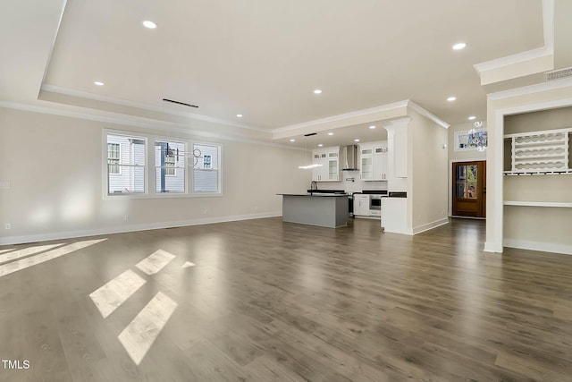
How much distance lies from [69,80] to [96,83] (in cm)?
43

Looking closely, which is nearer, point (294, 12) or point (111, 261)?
point (294, 12)

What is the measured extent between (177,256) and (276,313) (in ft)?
8.59

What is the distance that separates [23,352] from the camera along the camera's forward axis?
6.07ft

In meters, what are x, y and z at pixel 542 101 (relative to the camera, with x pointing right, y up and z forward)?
(4.11, 1.43, 4.35)

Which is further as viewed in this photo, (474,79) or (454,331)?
(474,79)

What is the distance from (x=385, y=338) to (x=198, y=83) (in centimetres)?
496

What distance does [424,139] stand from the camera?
22.6 ft

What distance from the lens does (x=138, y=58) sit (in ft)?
13.4

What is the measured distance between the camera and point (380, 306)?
8.39ft

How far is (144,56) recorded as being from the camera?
4.03 meters

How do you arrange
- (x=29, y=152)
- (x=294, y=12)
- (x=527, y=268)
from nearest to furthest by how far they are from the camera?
(x=294, y=12), (x=527, y=268), (x=29, y=152)

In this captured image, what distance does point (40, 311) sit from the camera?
246cm

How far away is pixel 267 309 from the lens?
8.20ft

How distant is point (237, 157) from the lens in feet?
30.1

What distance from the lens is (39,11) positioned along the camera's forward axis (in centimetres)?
264

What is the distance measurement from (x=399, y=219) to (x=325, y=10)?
505cm

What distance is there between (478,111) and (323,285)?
267 inches

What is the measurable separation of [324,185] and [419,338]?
9.97 metres

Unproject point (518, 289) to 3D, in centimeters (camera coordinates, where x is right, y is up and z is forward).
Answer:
(255, -108, 297)

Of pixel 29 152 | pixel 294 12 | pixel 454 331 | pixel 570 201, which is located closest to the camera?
pixel 454 331

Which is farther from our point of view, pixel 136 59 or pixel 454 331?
pixel 136 59

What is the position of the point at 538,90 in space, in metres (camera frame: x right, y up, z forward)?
(4.06, 1.61, 4.36)
